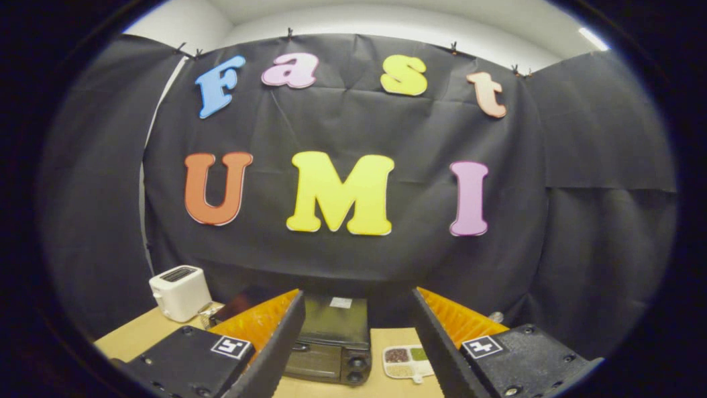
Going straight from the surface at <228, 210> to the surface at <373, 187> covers 54.8 centimetres.
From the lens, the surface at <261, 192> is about 72.8 centimetres away.
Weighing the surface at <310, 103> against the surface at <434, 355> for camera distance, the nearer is the surface at <434, 355>.
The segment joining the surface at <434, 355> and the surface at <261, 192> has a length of 76.0 centimetres.
